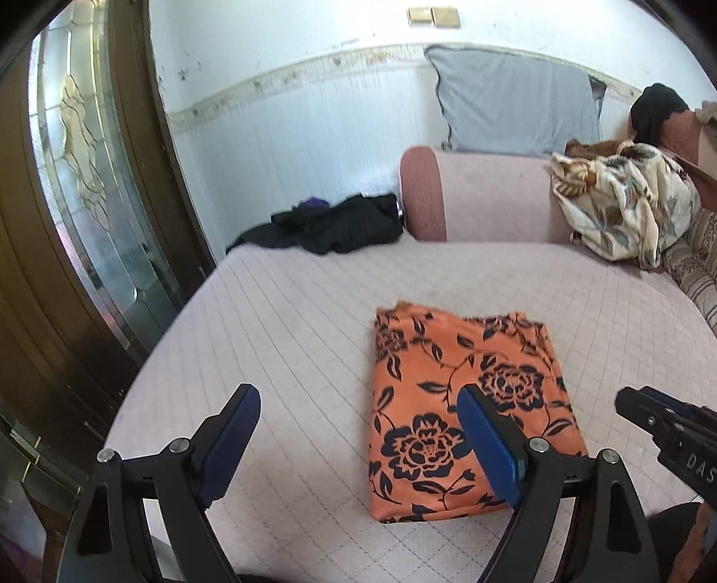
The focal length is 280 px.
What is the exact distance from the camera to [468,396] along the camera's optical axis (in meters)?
0.10

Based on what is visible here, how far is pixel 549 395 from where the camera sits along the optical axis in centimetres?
24.4

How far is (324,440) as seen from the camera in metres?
0.31

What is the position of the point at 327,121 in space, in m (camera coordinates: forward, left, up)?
(0.892, 0.111, 0.623)

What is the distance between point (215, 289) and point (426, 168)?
65.9cm

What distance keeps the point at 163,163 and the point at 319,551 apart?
127.1 cm

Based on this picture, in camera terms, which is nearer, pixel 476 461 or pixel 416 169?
pixel 476 461

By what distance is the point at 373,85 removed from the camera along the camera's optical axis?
0.79 m

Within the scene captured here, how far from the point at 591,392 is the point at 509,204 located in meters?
0.54

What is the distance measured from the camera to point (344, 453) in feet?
0.95

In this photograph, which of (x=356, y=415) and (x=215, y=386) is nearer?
(x=356, y=415)

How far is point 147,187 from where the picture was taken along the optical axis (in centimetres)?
78.9

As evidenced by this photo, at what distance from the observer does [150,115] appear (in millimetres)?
729

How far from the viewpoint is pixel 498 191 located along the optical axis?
66.8 cm

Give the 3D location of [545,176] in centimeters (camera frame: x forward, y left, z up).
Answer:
(63.2, -53.5, 33.9)

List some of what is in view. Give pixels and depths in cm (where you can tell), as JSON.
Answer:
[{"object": "crumpled black garment", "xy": [339, 224], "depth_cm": 68.7}, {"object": "grey pillow", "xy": [514, 104], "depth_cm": 64.0}, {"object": "pink quilted bed cover", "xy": [288, 316], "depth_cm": 52.7}, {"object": "glazed wooden door", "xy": [81, 178]}, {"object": "pink bolster", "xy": [486, 196], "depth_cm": 67.7}]

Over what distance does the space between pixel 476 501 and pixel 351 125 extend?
1064 millimetres
